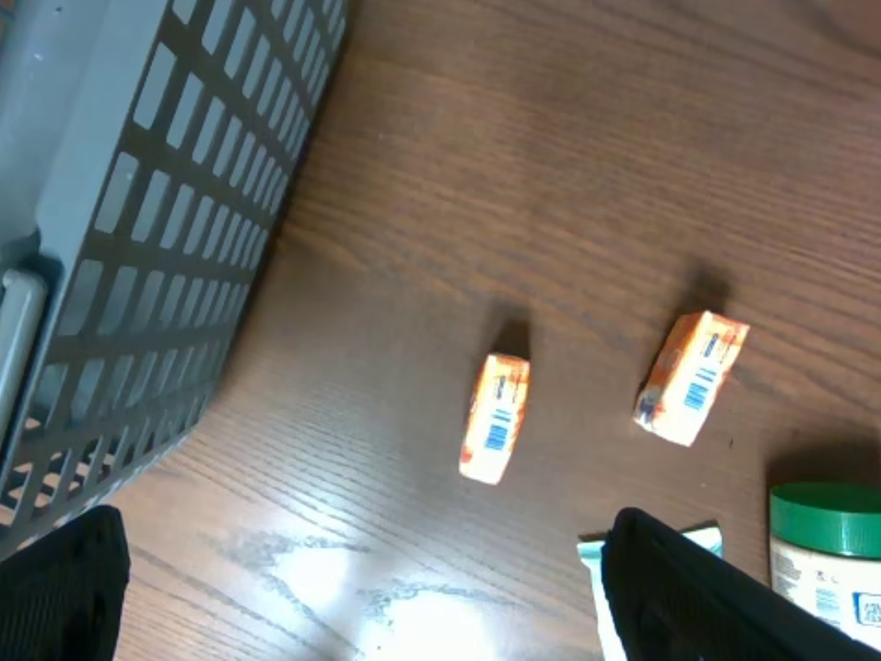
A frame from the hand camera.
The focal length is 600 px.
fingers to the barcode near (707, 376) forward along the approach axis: 8.5 inches
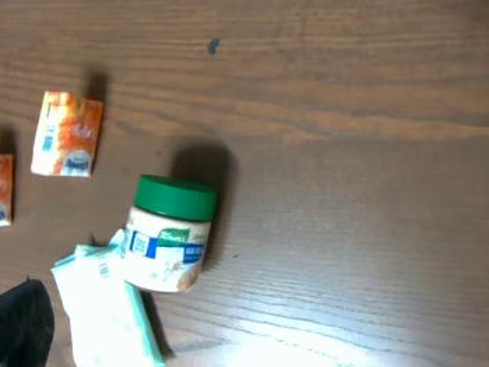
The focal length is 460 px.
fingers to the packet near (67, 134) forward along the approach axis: 11.9 inches
